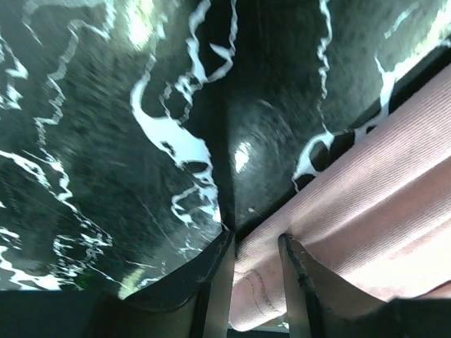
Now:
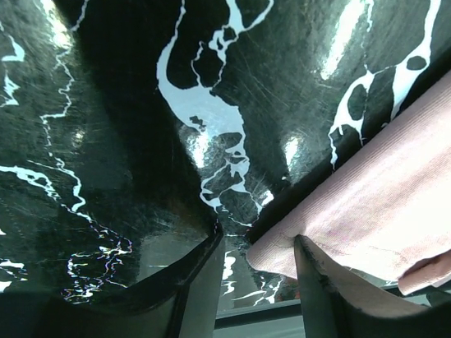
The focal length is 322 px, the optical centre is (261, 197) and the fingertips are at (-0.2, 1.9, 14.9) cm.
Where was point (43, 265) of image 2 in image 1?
[34, 239]
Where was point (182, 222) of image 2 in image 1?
[156, 229]
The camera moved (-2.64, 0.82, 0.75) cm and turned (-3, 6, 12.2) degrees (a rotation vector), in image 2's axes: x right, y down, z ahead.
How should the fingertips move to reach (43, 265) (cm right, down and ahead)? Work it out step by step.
Match in image 1: (34, 239)
Lens distortion: small
With the camera's turn undone = (34, 239) rotated by (3, -6, -12.2) degrees = (-4, 279)
Shift in x = -4 - 43 = -47 px
Pixels from centre = -4 - 261 = -265 px
Depth = (focal length × move right - pixels from centre × move ahead) / shift = (322 × (-2.64) - (-265) × 0.75) / (-47) = (-850.08 - (-198.75)) / (-47) = -651.33 / (-47) = 13.9 cm
Right of the camera ≈ -9.6 cm
Down from the camera ≈ 3.0 cm
From the fingertips = (right, down, depth) - fingertips = (-9.6, 3.0, 13.9) - (-0.2, 1.9, 14.9) = (-9.4, 1.1, -1.0) cm
Between the fingers? no
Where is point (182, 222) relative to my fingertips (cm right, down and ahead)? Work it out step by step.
Match in image 1: (156, 229)
Lens distortion: small
With the camera's turn undone = (156, 229) rotated by (3, -6, -12.2) degrees = (126, 239)
Shift in x = 126 - 182 = -56 px
Pixels from centre = 126 - 261 = -135 px
Depth = (focal length × move right - pixels from centre × move ahead) / shift = (322 × (-2.64) - (-135) × 0.75) / (-56) = (-850.08 - (-101.25)) / (-56) = -748.83 / (-56) = 13.4 cm
Right of the camera = (x - centre x) × depth / focal length = (182 - 261) × 13.4 / 322 = -3.3 cm
Down from the camera = (y - centre y) × depth / focal length = (222 - 197) × 13.4 / 322 = 1.0 cm
From the fingertips = (right, down, depth) - fingertips = (-3.3, 1.0, 13.4) - (-0.2, 1.9, 14.9) = (-3.1, -0.9, -1.5) cm
Between the fingers? maybe
